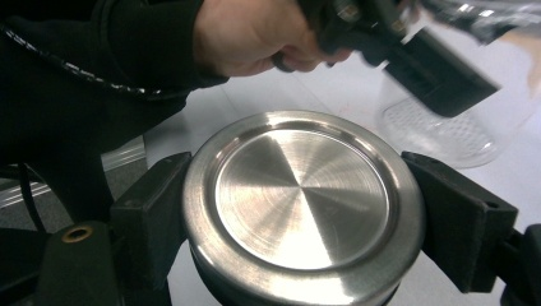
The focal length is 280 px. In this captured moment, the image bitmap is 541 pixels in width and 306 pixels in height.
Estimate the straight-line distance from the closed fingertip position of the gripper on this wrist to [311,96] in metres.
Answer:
0.24

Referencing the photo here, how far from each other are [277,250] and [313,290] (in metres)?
0.01

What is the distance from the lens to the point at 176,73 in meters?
0.21

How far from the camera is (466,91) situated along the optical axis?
0.427 feet

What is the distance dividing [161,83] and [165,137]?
94 millimetres

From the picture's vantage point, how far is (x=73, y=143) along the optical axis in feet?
0.84

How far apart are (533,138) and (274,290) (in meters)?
0.32

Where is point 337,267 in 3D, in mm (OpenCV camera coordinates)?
(16, 27, 65)

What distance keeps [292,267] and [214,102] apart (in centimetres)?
29.7

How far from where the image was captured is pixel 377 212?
0.240 feet

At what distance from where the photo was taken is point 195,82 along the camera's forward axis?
21.7 cm

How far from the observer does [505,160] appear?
0.24 metres

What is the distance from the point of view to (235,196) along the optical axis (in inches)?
3.03

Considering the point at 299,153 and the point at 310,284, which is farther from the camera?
the point at 299,153

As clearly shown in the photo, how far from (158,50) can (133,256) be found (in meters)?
0.18

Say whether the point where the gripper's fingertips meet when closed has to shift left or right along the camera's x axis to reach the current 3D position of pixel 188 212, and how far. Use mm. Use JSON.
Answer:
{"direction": "left", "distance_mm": 30}

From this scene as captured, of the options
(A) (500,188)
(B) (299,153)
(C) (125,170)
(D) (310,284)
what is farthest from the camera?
(C) (125,170)

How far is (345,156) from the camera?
8.4 centimetres

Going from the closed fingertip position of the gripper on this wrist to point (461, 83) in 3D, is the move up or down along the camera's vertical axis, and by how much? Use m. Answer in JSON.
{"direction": "up", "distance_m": 0.039}

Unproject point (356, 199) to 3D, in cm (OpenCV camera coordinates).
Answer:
(2.4, 1.3, 7.6)

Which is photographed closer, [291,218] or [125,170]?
[291,218]

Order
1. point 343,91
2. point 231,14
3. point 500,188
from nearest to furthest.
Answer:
point 231,14 < point 500,188 < point 343,91

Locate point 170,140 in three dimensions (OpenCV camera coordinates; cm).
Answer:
(-10.7, -1.3, 29.7)

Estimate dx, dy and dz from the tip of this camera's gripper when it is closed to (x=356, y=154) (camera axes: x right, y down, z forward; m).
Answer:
(0.018, -0.006, -0.028)

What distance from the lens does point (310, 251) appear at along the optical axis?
0.221ft

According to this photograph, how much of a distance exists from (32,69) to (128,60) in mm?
74

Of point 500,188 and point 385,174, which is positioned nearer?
point 385,174
